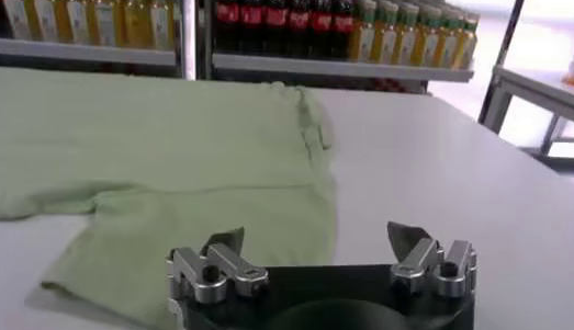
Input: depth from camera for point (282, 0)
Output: The image puts point (282, 0) at a depth of 105.8cm.
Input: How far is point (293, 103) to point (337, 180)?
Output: The vector from point (293, 103) to point (337, 180) has a length of 22.1cm.
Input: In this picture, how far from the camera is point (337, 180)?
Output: As far as I can tell, point (337, 180) is 36.1cm from the camera.
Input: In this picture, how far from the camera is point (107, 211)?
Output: Seen from the camera, point (107, 211) lies at a depth of 28.2cm.
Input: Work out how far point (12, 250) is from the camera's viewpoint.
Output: In camera coordinates, point (12, 250) has a depth of 24.3cm.
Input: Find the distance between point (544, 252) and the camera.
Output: The distance between the lens and point (544, 252) is 28.3cm.
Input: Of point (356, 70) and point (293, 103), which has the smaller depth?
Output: Of point (356, 70) and point (293, 103), the lower depth value goes to point (293, 103).
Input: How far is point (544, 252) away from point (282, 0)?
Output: Point (544, 252) and point (282, 0) sit about 98.4cm from each other.
